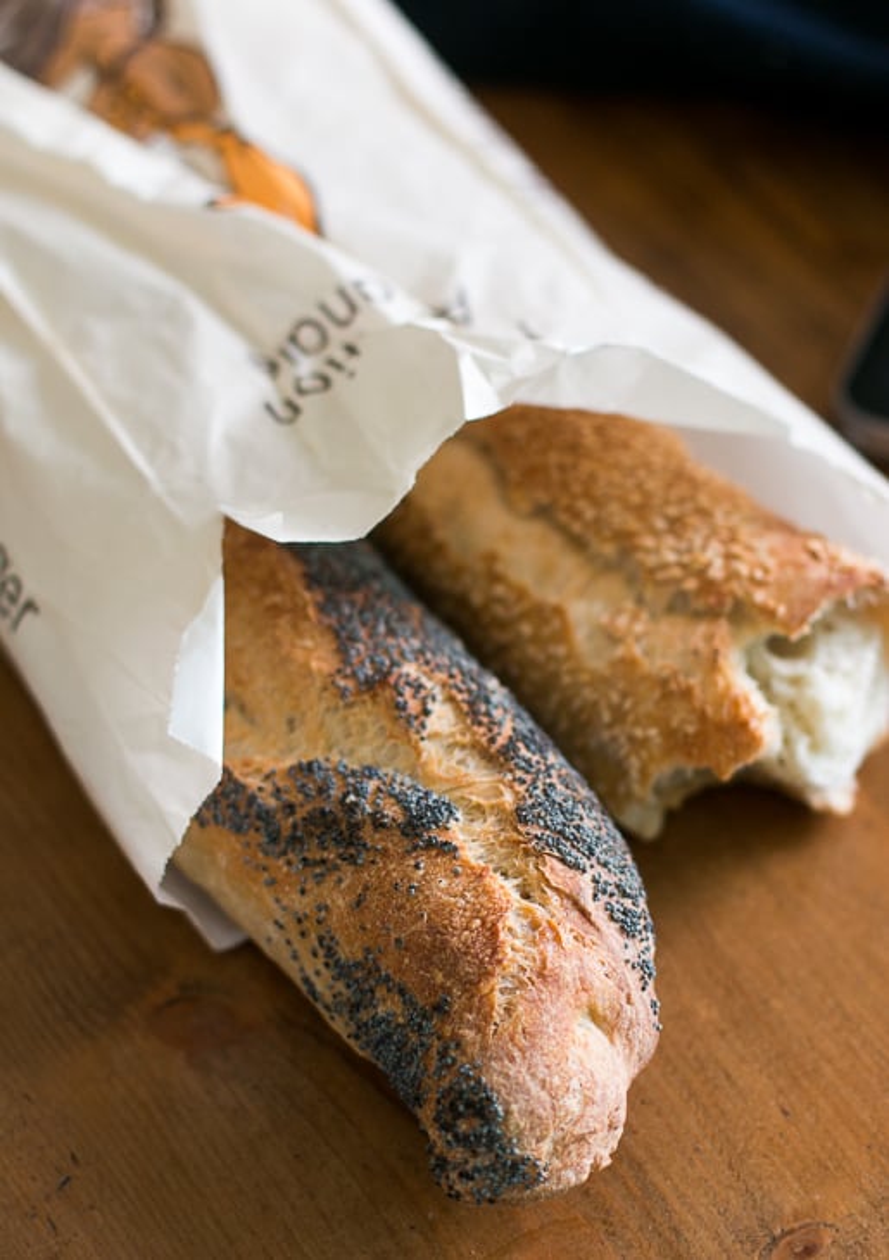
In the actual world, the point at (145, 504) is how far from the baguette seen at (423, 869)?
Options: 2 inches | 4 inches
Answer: 4 inches
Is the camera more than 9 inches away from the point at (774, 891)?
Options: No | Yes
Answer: Yes
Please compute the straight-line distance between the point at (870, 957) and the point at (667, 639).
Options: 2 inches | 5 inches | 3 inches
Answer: 3 inches
